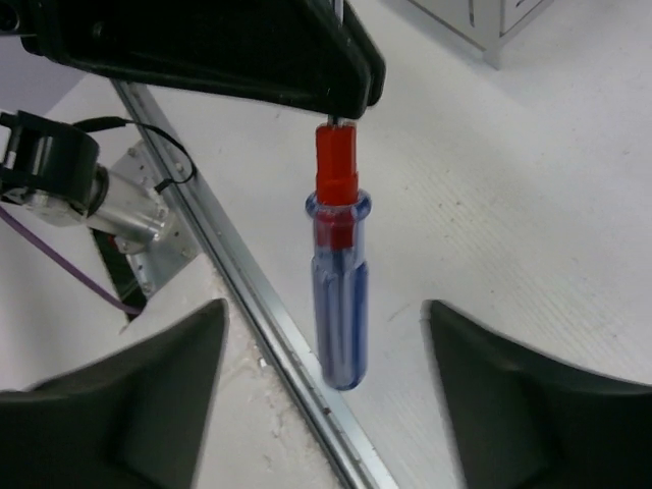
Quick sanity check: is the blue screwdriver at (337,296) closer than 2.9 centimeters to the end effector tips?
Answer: Yep
